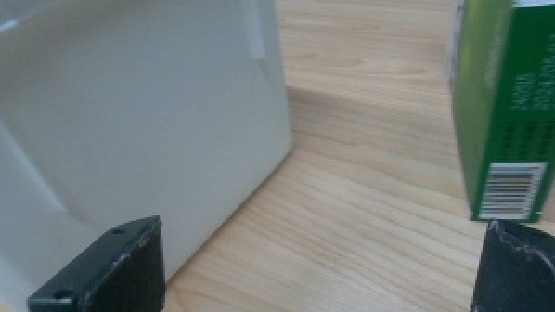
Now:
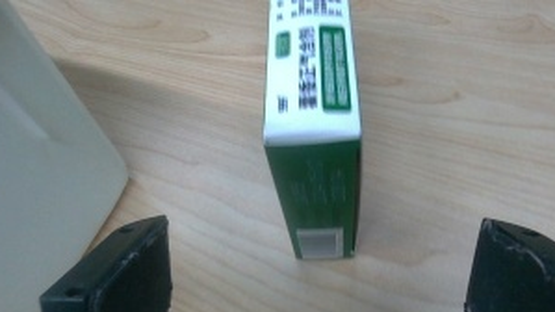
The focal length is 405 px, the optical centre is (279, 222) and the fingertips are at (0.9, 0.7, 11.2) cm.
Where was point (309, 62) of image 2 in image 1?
out of view
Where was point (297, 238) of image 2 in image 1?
[487, 179]
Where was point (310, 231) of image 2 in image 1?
[507, 165]
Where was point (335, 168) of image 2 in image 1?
out of view
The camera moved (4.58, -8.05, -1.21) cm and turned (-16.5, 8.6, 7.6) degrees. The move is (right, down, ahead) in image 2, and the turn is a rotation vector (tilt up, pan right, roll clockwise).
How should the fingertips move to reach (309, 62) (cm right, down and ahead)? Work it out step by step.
Match in image 1: out of view, so can't triangulate
Estimated depth ~ 12.3 cm
Right of the camera = (x - centre x) * depth / focal length = (309 - 279) * 12.3 / 405 = 0.9 cm
Down from the camera = (y - centre y) * depth / focal length = (62 - 222) * 12.3 / 405 = -4.9 cm
From the fingertips = (right, down, depth) - fingertips = (0.9, -4.9, 12.3) - (0.9, 0.7, 11.2) = (0.0, -5.6, 1.1) cm
Between the fingers? no
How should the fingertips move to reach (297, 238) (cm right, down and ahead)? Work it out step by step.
Match in image 1: (487, 179)
Lens distortion: small
With the camera's turn undone = (487, 179) rotated by (16.5, -8.6, -7.6) degrees = (413, 36)
Shift in y = 36 - 238 = -202 px
Pixels from centre = 36 - 222 = -186 px
Depth = (focal length * move down - pixels from centre * move ahead) / shift = (405 * (-8.05) - (-186) * (-1.21)) / (-202) = (-3260.25 - 225.06) / (-202) = -3485.31 / (-202) = 17.3 cm
Right of the camera = (x - centre x) * depth / focal length = (297 - 279) * 17.3 / 405 = 0.8 cm
Down from the camera = (y - centre y) * depth / focal length = (238 - 222) * 17.3 / 405 = 0.7 cm
From the fingertips = (right, down, depth) - fingertips = (0.8, 0.7, 17.3) - (0.9, 0.7, 11.2) = (-0.1, 0.0, 6.1) cm
Between the fingers? no
